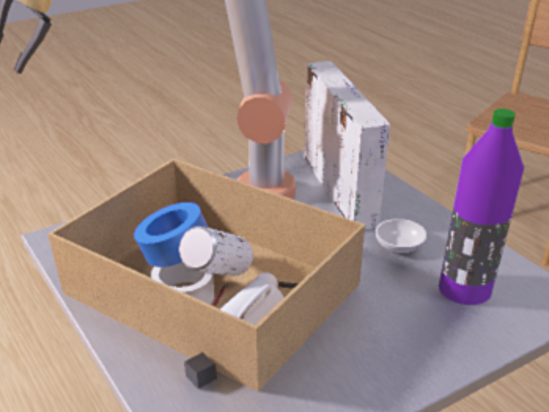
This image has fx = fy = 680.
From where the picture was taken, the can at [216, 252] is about 40 inches away.
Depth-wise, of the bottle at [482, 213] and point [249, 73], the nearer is the bottle at [482, 213].
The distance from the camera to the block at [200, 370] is 36 inches.
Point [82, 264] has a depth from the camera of 41 inches.
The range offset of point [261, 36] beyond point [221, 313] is 12 inches.
